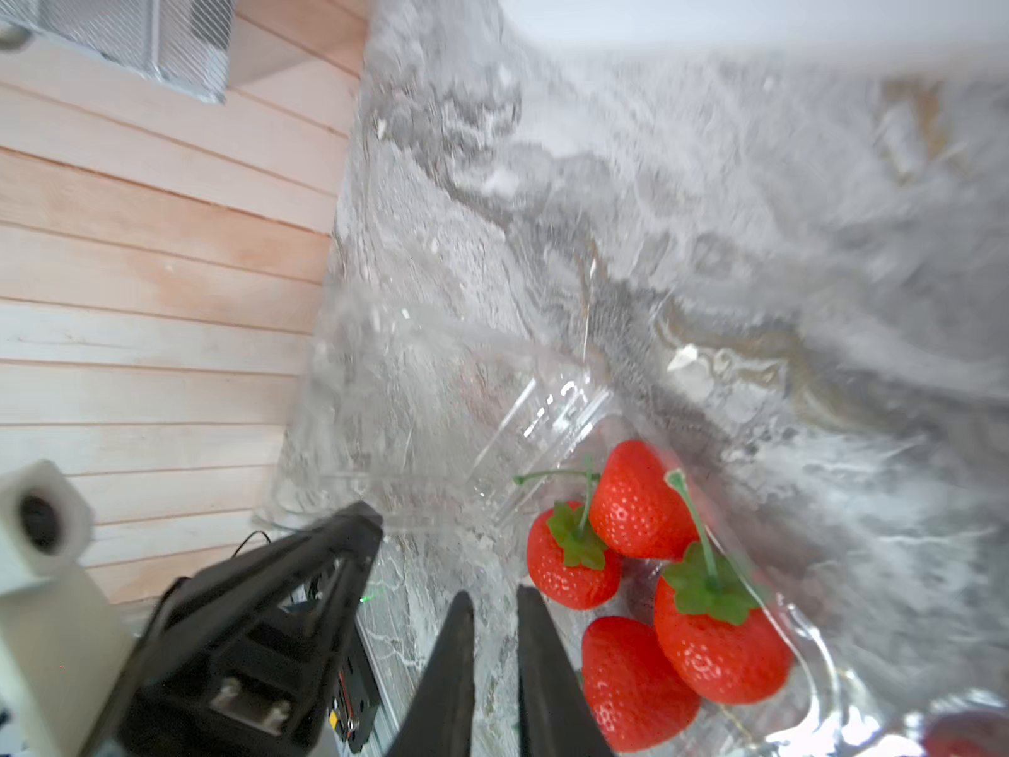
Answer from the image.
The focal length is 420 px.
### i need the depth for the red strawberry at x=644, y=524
The camera is 14.7 centimeters from the red strawberry at x=644, y=524.

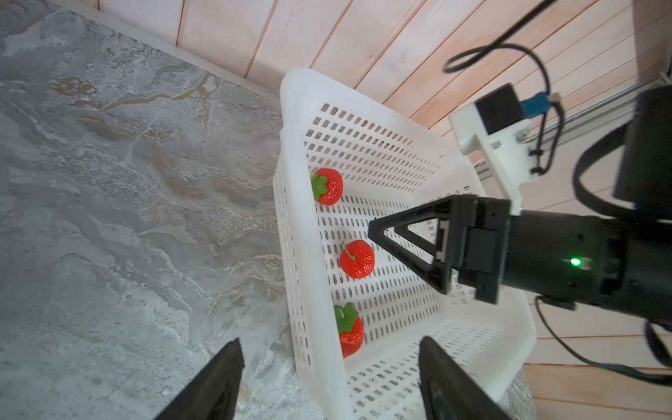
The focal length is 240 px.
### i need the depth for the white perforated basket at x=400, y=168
The camera is 31.5 centimeters from the white perforated basket at x=400, y=168.

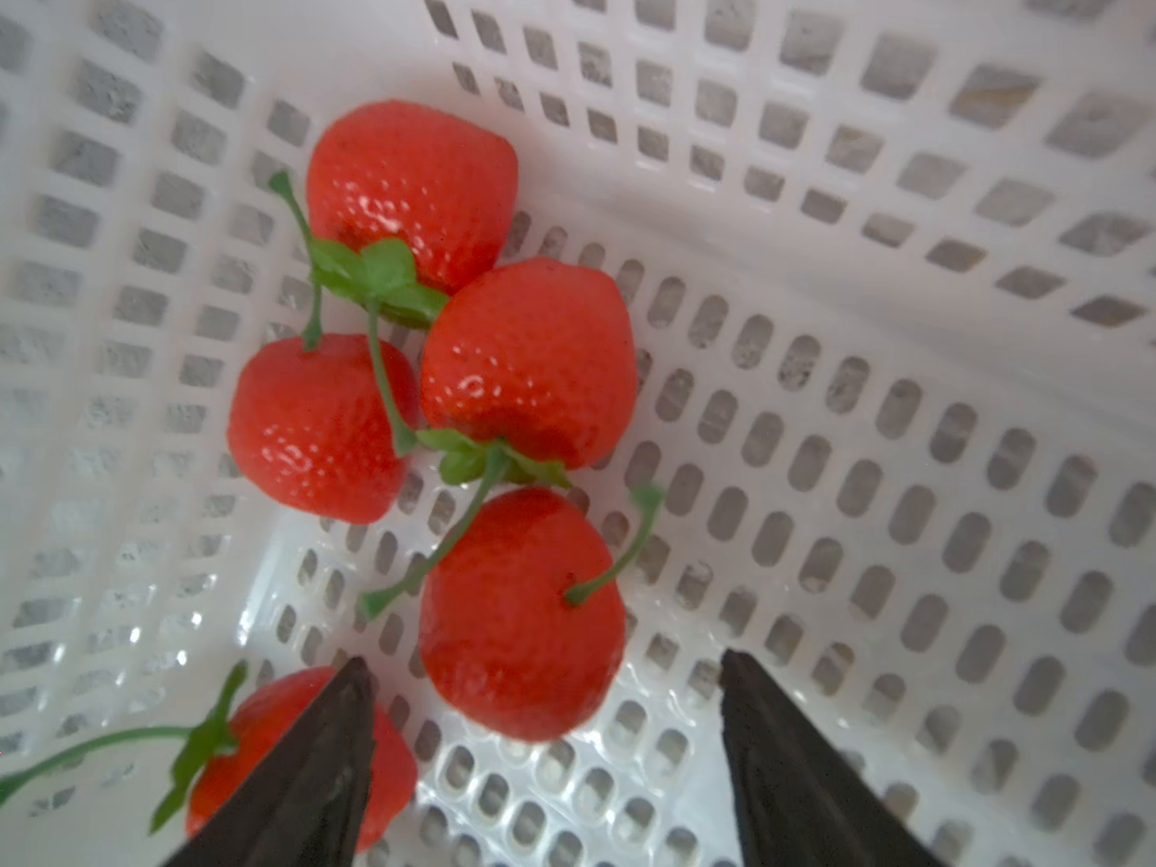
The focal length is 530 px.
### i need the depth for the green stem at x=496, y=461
The camera is 9.3 centimeters from the green stem at x=496, y=461.

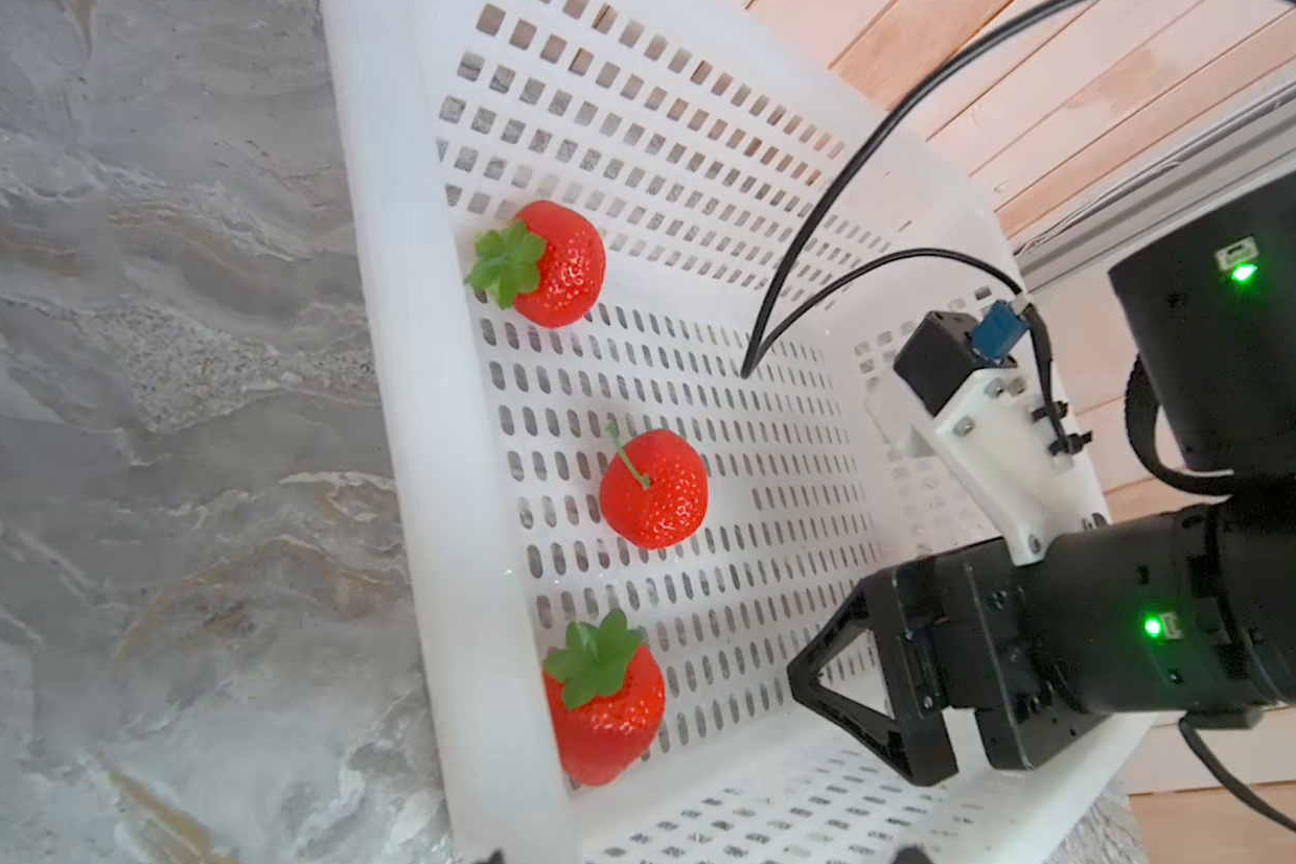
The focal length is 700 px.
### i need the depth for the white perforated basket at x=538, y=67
The camera is 20.4 centimeters from the white perforated basket at x=538, y=67.

